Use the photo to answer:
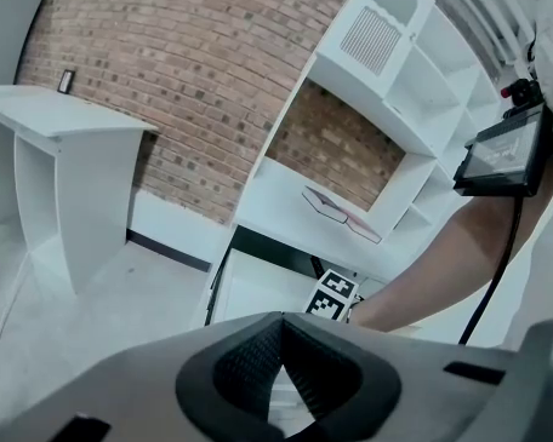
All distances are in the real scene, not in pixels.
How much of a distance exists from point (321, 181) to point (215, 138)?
2.053 ft

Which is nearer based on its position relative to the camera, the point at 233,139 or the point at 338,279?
the point at 338,279

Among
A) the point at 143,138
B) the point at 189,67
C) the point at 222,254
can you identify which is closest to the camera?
the point at 222,254

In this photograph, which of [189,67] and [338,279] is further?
[189,67]

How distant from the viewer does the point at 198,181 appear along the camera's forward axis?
973 mm

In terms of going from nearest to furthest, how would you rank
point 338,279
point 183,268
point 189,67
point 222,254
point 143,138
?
point 338,279
point 222,254
point 189,67
point 143,138
point 183,268

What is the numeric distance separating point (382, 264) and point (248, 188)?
1.745 feet

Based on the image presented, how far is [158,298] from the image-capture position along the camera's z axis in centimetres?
84.9

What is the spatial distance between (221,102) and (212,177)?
396 mm

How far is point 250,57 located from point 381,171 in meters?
0.961

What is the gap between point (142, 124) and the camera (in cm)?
74.1

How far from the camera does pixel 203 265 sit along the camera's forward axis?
116.7 centimetres

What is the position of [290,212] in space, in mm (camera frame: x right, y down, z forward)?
(42, -26, 552)

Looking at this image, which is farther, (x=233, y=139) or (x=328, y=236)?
(x=233, y=139)

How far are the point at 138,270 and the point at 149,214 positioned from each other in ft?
1.117

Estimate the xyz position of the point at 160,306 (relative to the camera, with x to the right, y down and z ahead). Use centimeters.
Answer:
(-60.6, 44.8, 81.8)

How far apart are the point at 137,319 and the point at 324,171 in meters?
1.233

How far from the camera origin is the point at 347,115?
865mm

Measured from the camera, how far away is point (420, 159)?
0.776 metres

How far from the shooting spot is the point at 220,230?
43.38 inches

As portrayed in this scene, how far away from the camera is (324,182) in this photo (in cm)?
102.1

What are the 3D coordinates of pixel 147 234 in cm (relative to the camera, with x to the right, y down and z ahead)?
(-83.0, 8.4, 104.3)

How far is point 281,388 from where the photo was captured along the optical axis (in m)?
0.209
